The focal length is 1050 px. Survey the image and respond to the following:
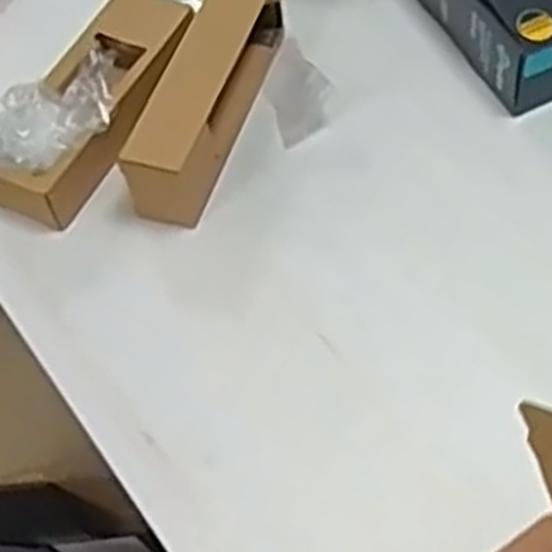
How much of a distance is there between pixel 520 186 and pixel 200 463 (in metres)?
0.342

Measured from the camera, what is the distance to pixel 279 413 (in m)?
0.788

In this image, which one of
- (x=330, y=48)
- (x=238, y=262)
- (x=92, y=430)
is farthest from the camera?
(x=330, y=48)

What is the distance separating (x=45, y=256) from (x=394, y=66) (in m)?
0.341

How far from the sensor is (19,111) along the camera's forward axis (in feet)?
2.781

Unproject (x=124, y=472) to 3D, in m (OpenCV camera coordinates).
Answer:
(-0.104, 0.136, 0.751)

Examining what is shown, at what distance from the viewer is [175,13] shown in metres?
0.934

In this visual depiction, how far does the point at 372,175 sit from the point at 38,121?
273 mm

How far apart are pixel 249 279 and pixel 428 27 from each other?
303 mm

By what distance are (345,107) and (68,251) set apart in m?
0.262

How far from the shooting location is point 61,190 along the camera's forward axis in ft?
2.823

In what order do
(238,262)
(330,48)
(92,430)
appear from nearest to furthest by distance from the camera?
(92,430) → (238,262) → (330,48)

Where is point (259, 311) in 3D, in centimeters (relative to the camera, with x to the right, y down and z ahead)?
(-1.2, 2.8, 82.7)

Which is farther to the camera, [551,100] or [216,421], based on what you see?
[551,100]

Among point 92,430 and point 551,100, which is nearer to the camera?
point 92,430

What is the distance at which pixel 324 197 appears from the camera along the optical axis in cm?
87.1

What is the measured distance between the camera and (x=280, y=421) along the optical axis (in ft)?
2.575

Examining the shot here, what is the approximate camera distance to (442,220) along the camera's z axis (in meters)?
0.854

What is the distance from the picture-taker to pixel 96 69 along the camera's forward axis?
0.890m

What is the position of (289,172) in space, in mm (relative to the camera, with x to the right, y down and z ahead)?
(12, -88, 885)

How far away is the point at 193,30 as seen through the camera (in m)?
0.890

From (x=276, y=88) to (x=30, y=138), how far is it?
0.708ft
